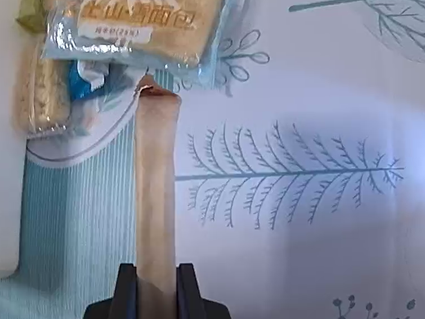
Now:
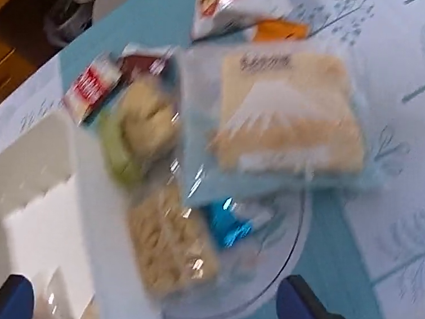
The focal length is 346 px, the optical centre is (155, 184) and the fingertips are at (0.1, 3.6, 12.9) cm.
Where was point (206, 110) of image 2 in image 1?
out of view
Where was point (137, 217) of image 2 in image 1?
[27, 61]
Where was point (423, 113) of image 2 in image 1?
[308, 29]
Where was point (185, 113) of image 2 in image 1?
out of view
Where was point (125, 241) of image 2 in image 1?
[10, 78]
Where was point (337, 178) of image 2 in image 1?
[170, 65]
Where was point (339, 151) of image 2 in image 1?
[174, 39]
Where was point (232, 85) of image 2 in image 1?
out of view
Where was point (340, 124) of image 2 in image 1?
[182, 12]
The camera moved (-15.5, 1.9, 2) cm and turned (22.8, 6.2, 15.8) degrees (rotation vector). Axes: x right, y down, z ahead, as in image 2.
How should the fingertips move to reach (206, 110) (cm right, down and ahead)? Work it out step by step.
Match in image 1: out of view, so can't triangulate
Depth by eye ≈ 25.6 cm
Right of the camera ≈ 3.9 cm
Down from the camera ≈ -5.6 cm
Offset = (right, down, depth) − fingertips = (3.9, -5.6, 25.6) − (0.1, 3.6, 12.9) = (3.8, -9.2, 12.7) cm
Between the fingers? no
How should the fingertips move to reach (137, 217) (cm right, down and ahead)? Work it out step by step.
Match in image 1: (27, 61)
Lens distortion: too large to triangulate
Depth by eye ≈ 28.1 cm
Right of the camera = (x − centre x) × depth / focal length = (137 − 155) × 28.1 / 346 = -1.5 cm
Down from the camera = (y − centre y) × depth / focal length = (217 − 184) × 28.1 / 346 = 2.7 cm
Offset = (right, down, depth) − fingertips = (-1.5, 2.7, 28.1) − (0.1, 3.6, 12.9) = (-1.6, -0.9, 15.2) cm
Between the fingers? no
